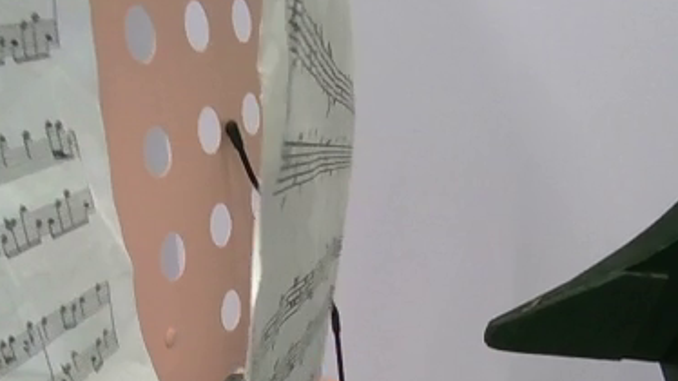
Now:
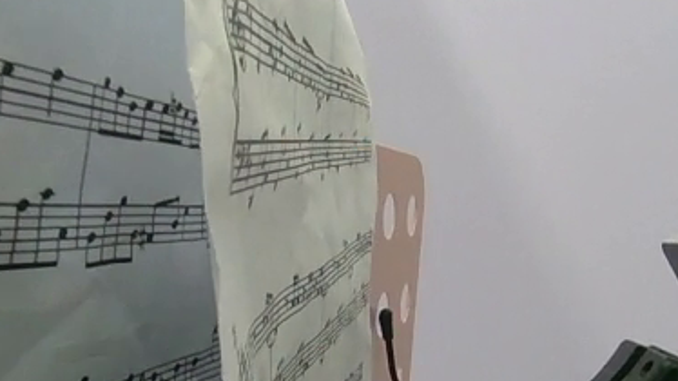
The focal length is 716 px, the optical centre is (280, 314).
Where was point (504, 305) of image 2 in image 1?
[444, 78]
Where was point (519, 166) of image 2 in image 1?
out of view
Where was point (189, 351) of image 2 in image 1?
out of view
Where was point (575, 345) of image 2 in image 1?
[515, 110]
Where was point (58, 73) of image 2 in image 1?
out of view
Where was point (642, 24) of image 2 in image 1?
out of view
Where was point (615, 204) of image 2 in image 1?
out of view
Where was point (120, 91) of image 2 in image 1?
out of view
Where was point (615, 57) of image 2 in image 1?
out of view
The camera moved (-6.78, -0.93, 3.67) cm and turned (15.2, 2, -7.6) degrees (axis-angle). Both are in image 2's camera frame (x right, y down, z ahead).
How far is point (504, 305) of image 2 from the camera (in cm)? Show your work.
In image 1: (444, 78)
Lens distortion: small
Corrected for the turn = (444, 78) rotated by (-15.2, -2, 7.6) degrees = (427, 297)
Parallax in x = 427 - 504 = -77 px
Pixels from centre = 427 - 280 = 147 px
Depth = (focal length · move right - pixels from centre · move ahead) / parallax = (716 · (-6.78) - 147 · 3.67) / (-77) = (-4854.48 - 539.49) / (-77) = -5393.97 / (-77) = 70.1 cm
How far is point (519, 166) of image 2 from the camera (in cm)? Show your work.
In image 1: out of view, so can't triangulate
Depth by eye ≈ 69.2 cm
